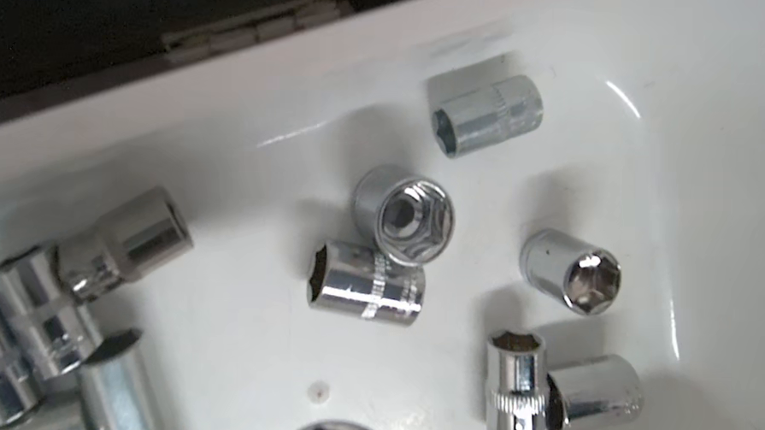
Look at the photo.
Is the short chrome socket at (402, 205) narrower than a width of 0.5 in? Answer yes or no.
no

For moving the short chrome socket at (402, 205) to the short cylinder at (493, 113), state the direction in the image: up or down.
up

